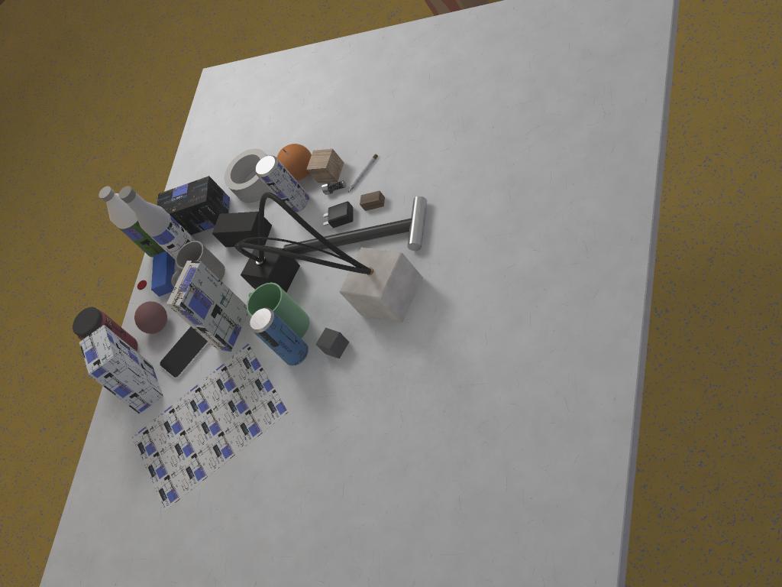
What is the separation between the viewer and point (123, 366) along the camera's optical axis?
2.648m

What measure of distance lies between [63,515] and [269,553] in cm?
51.8

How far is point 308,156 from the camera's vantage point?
2853mm

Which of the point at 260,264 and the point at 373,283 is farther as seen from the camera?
the point at 260,264

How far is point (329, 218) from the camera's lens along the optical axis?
9.030ft

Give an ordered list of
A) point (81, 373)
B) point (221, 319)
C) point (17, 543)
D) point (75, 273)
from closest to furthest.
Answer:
1. point (221, 319)
2. point (17, 543)
3. point (81, 373)
4. point (75, 273)

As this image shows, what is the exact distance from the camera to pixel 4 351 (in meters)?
4.427

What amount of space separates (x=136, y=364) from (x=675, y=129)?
1.631 m

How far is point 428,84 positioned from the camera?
9.397 ft

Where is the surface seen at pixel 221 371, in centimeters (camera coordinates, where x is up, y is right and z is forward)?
(-15.3, -33.1, 270.1)

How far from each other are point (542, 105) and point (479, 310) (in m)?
0.462

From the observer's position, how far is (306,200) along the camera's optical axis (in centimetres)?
283.3

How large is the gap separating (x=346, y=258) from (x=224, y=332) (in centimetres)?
36.5

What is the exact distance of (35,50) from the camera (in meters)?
5.319

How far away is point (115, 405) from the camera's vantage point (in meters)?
2.793

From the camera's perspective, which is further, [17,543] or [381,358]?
[17,543]

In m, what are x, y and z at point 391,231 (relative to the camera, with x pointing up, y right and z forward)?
(0.119, 0.001, 2.661)
